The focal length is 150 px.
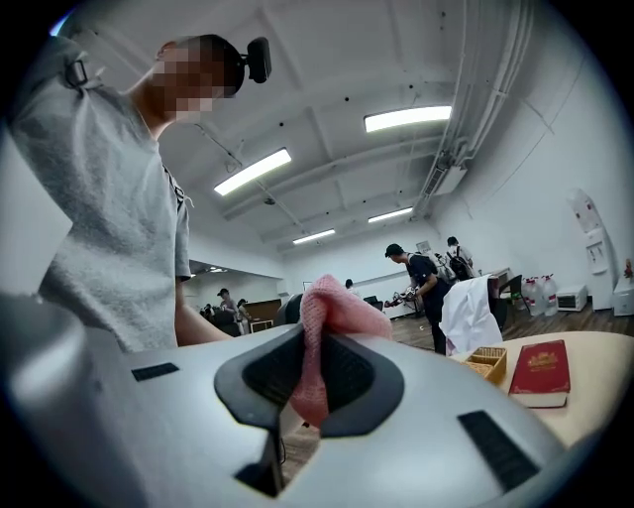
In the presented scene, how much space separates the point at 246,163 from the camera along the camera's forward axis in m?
2.331

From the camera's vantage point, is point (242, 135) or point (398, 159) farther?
point (398, 159)

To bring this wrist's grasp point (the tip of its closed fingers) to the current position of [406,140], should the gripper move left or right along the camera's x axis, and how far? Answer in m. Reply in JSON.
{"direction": "right", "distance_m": 1.736}

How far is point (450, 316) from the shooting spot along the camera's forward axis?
77.4 centimetres

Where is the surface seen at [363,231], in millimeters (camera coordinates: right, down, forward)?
(1543, -649, 4884)

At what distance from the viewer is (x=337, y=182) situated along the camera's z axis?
316.8 centimetres

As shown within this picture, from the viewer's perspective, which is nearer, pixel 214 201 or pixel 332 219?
pixel 214 201

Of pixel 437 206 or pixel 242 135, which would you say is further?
pixel 437 206

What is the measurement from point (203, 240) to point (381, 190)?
4398 millimetres

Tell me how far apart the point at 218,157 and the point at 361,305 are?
3045 millimetres

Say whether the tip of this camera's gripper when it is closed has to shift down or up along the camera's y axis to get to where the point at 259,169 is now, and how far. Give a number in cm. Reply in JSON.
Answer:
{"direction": "up", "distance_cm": 112.7}

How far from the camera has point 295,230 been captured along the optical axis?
177.88 inches

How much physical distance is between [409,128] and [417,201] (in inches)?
77.50

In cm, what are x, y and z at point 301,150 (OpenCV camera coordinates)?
(-27.6, -179.6, 237.4)

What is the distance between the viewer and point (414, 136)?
2.039 meters

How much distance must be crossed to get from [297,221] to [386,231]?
9.549ft

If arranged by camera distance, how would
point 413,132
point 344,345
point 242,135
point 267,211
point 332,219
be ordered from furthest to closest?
1. point 332,219
2. point 267,211
3. point 413,132
4. point 242,135
5. point 344,345

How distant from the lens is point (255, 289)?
490.2 cm

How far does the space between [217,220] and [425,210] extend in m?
6.065

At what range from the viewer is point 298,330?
0.096m

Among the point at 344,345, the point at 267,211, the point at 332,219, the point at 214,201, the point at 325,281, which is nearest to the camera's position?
the point at 344,345

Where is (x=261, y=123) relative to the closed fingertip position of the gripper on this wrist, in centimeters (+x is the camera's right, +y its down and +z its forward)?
(-83.9, -197.5, 166.9)

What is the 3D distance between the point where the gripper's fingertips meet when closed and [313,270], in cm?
499.6

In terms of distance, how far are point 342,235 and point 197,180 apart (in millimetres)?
4147

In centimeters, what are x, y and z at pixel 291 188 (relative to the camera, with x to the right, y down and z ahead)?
(-53.4, -132.5, 299.0)

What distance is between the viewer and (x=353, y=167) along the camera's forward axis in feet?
8.790

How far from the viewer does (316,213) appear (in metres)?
4.186
